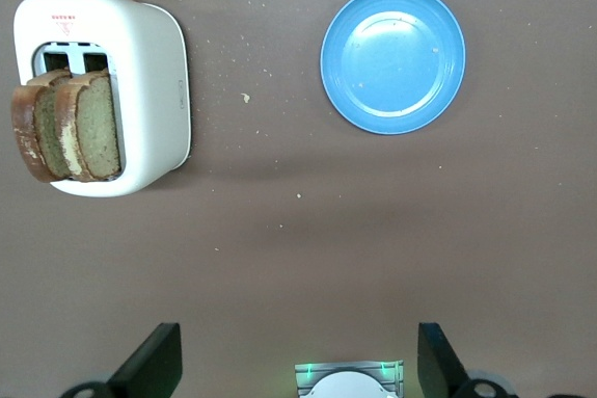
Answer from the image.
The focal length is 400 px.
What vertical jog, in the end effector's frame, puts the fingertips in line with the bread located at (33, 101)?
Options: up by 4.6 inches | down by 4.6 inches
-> up by 4.6 inches
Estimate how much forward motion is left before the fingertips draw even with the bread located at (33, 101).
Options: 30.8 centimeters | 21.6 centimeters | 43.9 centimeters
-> 21.6 centimeters
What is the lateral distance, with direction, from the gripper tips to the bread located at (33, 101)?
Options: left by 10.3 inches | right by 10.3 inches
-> left by 10.3 inches
